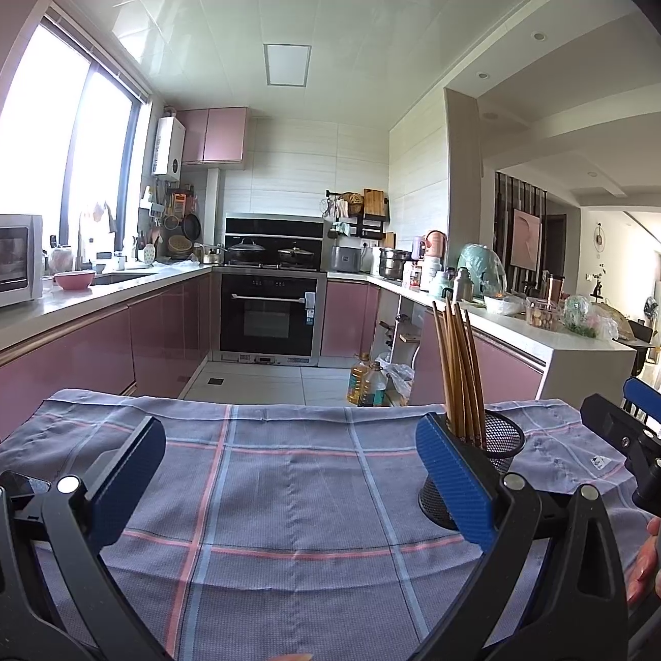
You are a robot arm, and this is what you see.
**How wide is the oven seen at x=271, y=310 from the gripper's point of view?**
Roughly 2.7 feet.

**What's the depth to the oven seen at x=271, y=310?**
Somewhere near 8.2 feet.

